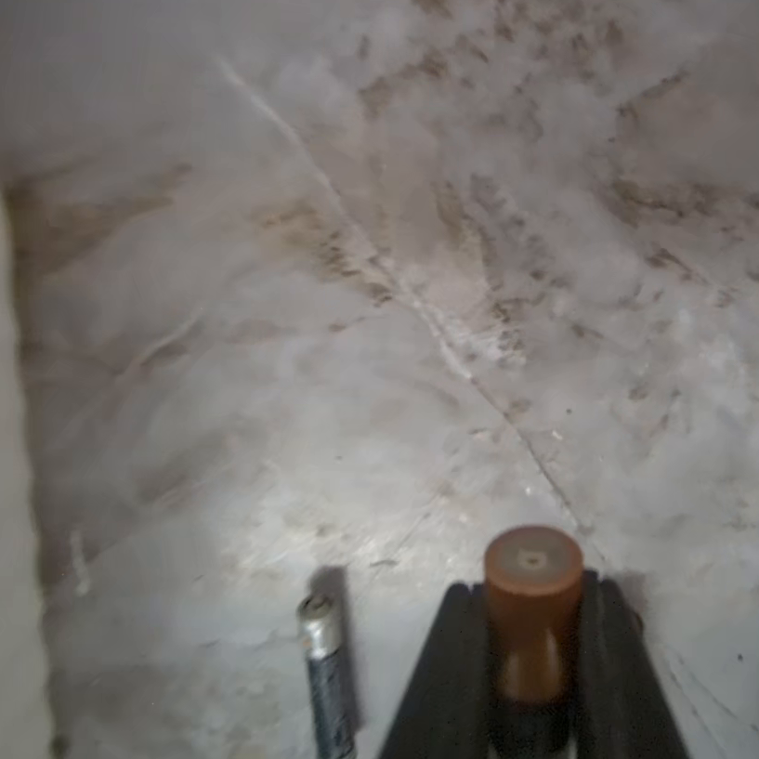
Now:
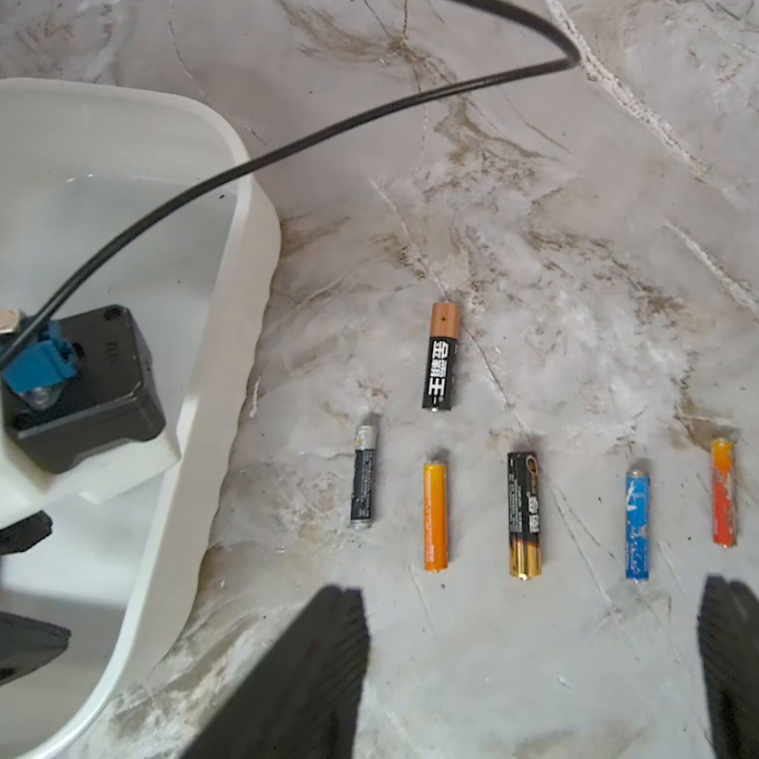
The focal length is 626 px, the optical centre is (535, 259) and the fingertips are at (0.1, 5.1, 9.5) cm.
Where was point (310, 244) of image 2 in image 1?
[109, 238]
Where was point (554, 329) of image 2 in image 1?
[666, 387]
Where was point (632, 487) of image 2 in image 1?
out of view
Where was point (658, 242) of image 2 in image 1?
out of view
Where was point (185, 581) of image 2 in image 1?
out of view
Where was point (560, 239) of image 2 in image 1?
[681, 197]
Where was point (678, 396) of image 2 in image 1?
out of view
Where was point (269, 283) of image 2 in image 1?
[22, 351]
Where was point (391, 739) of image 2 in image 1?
out of view
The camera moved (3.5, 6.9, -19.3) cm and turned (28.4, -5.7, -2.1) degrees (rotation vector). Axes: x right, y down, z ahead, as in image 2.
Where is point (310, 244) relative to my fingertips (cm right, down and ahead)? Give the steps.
In image 1: (109, 238)
Lens distortion: small
Corrected for the turn = (109, 238) rotated by (-28.4, 5.7, 2.1) degrees = (152, 545)
Shift in y = 545 - 244 = 301 px
Pixels from centre = 545 - 259 = 286 px
Depth = (focal length * move down - pixels from centre * move ahead) / shift = (626 * 6.9 - 286 * (-19.3)) / 301 = (4319.4 - (-5519.8)) / 301 = 9839.2 / 301 = 32.7 cm
Right of the camera = (x - centre x) * depth / focal length = (310 - 535) * 32.7 / 626 = -11.8 cm
Down from the camera = (y - centre y) * depth / focal length = (244 - 259) * 32.7 / 626 = -0.8 cm
From the fingertips = (right, down, depth) - fingertips = (-11.8, -0.8, 32.7) - (0.1, 5.1, 9.5) = (-11.9, -5.9, 23.2) cm
Between the fingers? no
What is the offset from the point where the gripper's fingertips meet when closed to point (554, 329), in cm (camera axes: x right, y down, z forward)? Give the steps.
In image 1: (666, 387)
Lens distortion: small
Corrected for the turn = (666, 387) rotated by (-28.4, 5.7, 2.1) degrees = (769, 804)
Shift in y = 804 - 329 = 475 px
Pixels from centre = 804 - 259 = 545 px
Depth = (focal length * move down - pixels from centre * move ahead) / shift = (626 * 6.9 - 545 * (-19.3)) / 475 = (4319.4 - (-10518.5)) / 475 = 14837.9 / 475 = 31.2 cm
Right of the camera ~ 0.9 cm
Down from the camera ~ 3.2 cm
From the fingertips = (right, down, depth) - fingertips = (0.9, 3.2, 31.2) - (0.1, 5.1, 9.5) = (0.8, -1.9, 21.7) cm
Between the fingers? no
